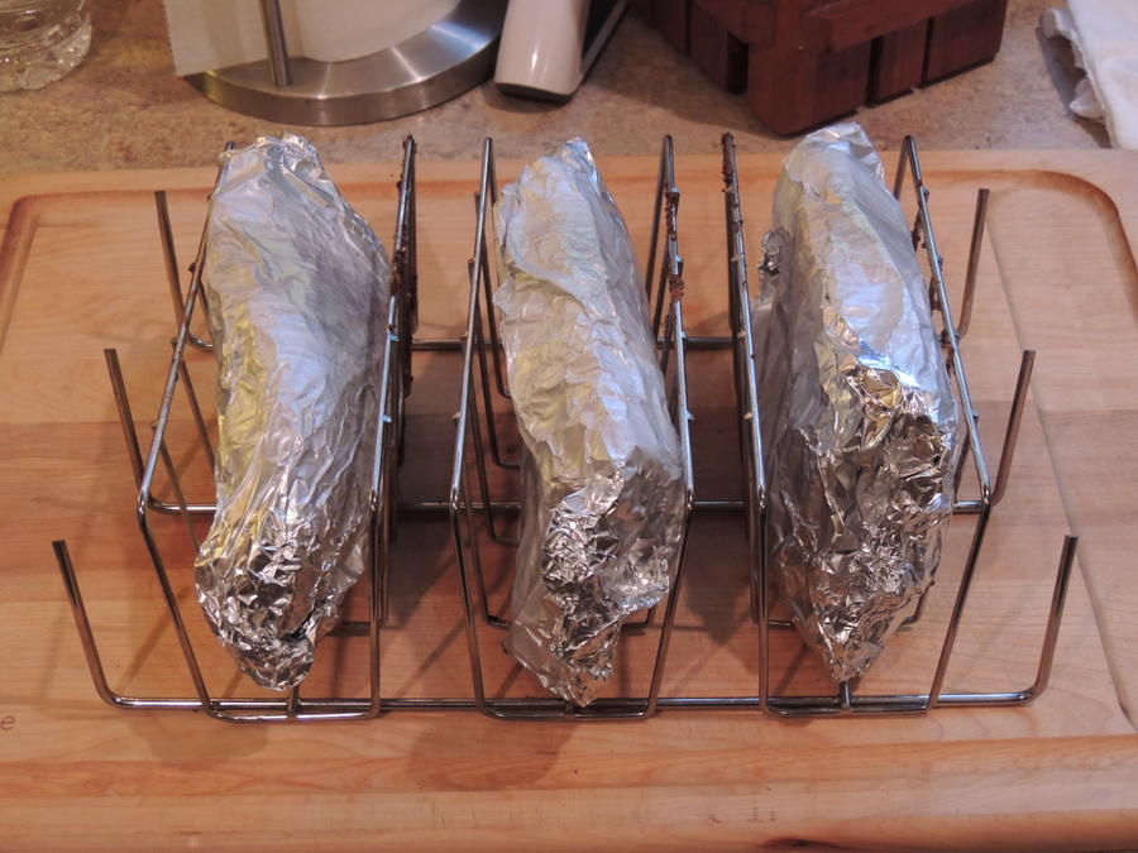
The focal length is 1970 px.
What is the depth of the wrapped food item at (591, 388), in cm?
72.9
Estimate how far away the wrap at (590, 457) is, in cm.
72.9
